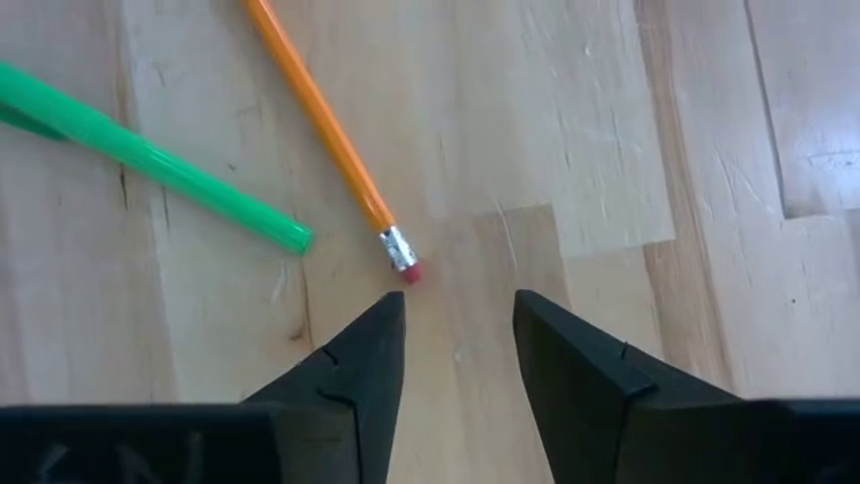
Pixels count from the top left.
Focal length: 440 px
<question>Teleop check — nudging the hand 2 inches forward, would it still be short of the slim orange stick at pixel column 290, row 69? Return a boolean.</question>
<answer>True</answer>
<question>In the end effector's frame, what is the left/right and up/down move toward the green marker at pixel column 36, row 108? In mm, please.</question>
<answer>Left 133 millimeters and up 47 millimeters.</answer>
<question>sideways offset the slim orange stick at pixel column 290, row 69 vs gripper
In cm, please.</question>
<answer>Left 5.7 centimeters.</answer>
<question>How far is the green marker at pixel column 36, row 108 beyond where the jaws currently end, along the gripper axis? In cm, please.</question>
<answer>4.5 centimeters.</answer>
